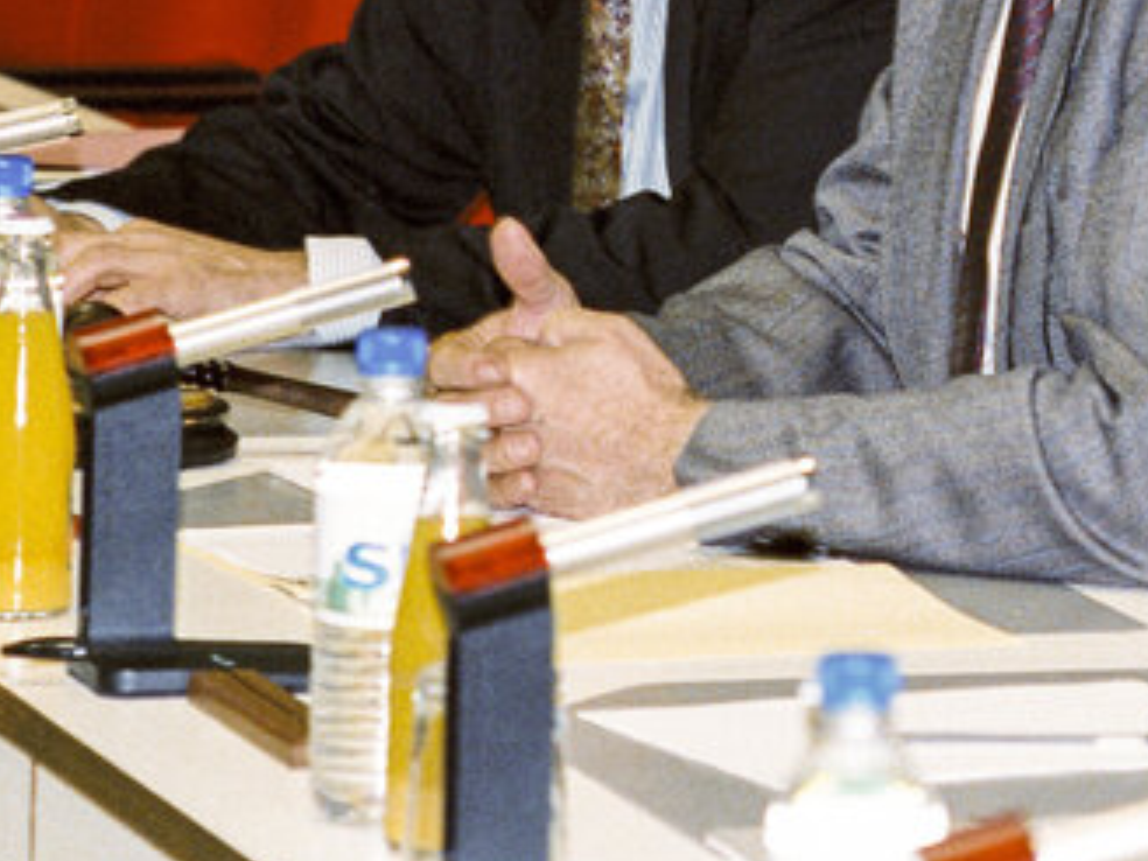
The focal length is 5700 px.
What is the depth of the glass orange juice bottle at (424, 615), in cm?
242.0
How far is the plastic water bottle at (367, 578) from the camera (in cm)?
245.6
